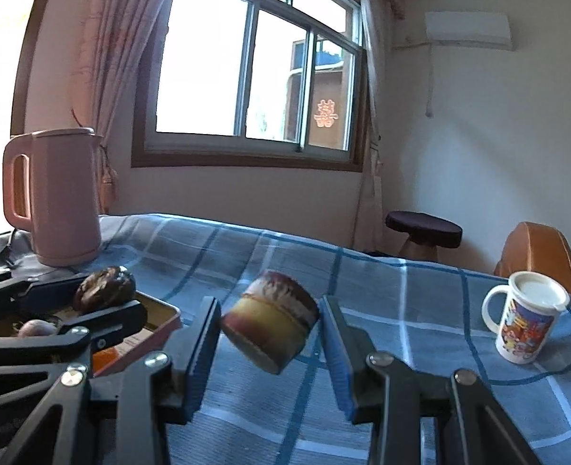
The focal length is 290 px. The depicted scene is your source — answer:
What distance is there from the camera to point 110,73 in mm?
816

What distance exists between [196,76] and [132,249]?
118.5cm

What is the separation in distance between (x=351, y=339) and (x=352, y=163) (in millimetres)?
2405

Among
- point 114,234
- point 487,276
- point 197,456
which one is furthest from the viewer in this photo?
point 114,234

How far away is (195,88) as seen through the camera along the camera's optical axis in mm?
1304

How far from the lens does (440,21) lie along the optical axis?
172.9 cm

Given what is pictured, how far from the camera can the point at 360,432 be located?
190mm

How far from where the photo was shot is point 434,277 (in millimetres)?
393

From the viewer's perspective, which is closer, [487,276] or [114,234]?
[487,276]

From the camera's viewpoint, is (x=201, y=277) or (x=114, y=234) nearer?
(x=201, y=277)

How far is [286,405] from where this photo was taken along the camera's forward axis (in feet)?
0.703

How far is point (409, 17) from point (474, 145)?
1372mm

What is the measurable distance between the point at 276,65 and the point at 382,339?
1784 millimetres

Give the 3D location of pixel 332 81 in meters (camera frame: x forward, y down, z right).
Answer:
(2.092, -1.205, 0.393)

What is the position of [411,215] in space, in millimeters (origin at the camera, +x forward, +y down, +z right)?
(2170, -136, 1012)

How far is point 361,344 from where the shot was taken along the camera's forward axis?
8.5 cm

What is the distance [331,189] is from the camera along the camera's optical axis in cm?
218.2

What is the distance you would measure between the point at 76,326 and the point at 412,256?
2.175 meters

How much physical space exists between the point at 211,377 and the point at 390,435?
0.225m

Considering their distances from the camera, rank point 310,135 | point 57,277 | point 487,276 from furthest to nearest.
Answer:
1. point 310,135
2. point 487,276
3. point 57,277

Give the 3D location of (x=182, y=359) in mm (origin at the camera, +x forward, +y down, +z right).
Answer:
(75, 37, -30)

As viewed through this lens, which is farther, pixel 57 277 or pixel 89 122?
pixel 89 122

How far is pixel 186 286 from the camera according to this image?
390 millimetres
